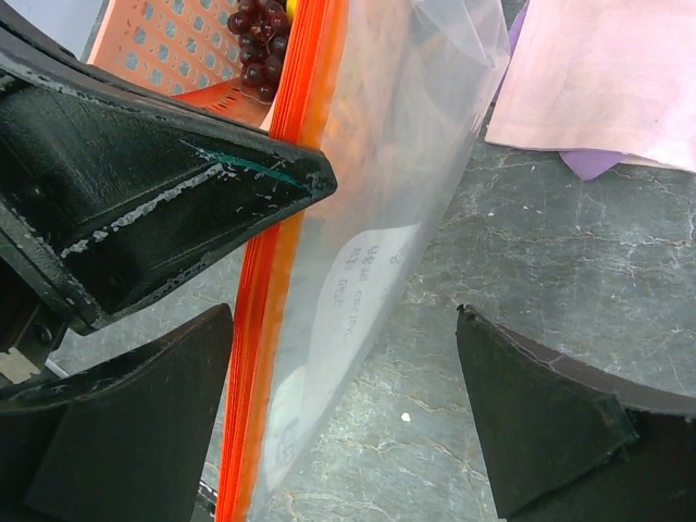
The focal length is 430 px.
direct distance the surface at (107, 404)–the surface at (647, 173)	35.6 cm
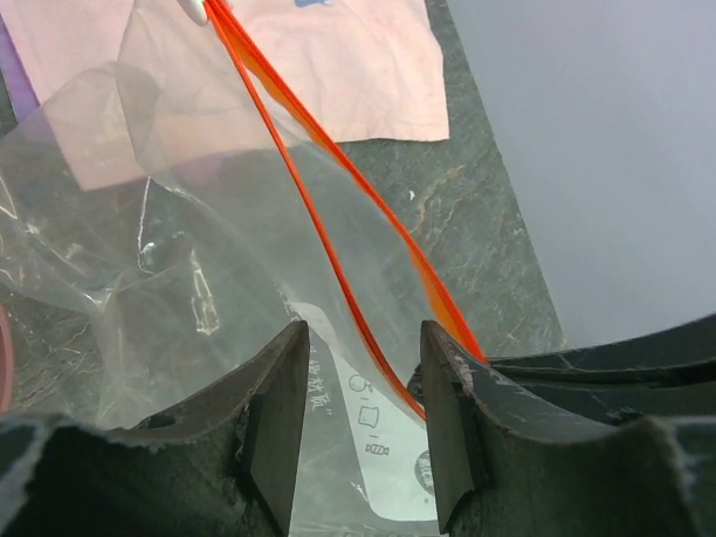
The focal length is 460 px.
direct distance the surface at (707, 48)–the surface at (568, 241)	25.2 cm
